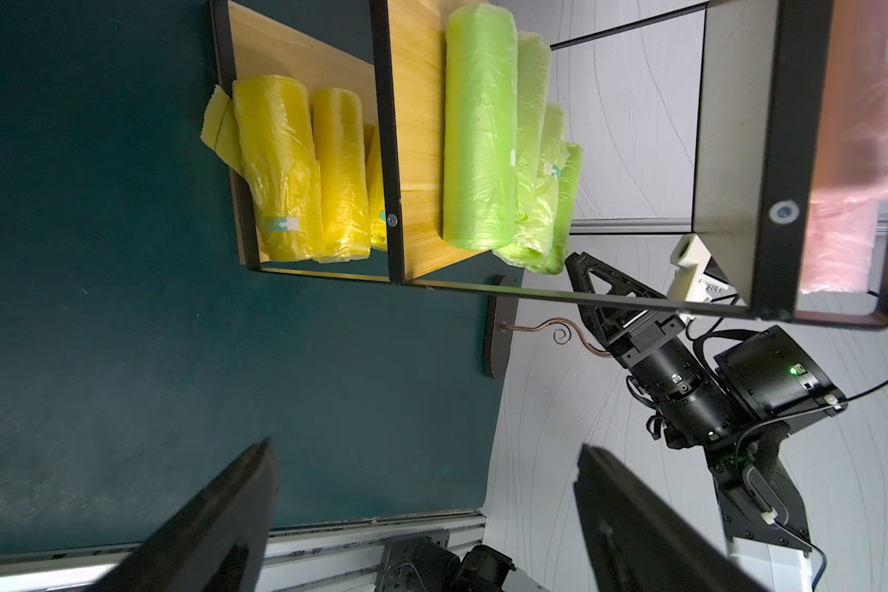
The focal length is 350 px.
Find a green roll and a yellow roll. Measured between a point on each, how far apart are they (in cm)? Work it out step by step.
Green roll: pixel (481, 57), depth ~ 21.0 cm
Yellow roll: pixel (272, 99), depth ~ 25.1 cm
Gap across the image ~ 14.3 cm
Depth gap = 25.1 - 21.0 = 4.1 cm
Straight-line distance = sqrt(gap across the image**2 + depth gap**2) = sqrt(14.3**2 + 4.1**2) = 14.9 cm
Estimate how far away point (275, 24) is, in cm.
30.5
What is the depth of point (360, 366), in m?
0.43
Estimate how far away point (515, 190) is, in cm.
23.5
